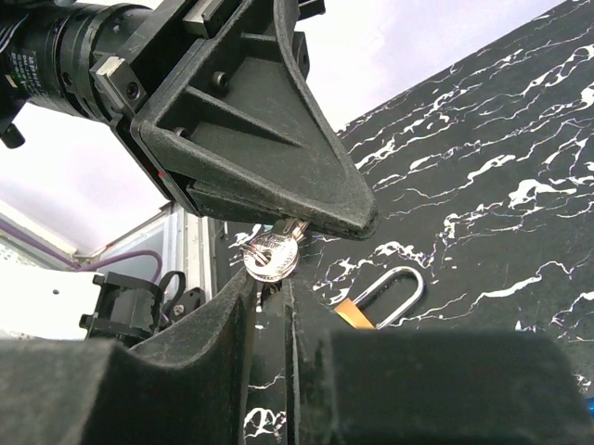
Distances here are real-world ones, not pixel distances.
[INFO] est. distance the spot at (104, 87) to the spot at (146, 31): 29 mm.
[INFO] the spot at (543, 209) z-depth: 389 mm.
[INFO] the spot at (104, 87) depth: 134 mm.
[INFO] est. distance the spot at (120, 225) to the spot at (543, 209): 658 mm.
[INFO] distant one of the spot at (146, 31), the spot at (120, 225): The spot at (120, 225).
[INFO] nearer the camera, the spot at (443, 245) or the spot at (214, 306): The spot at (214, 306).
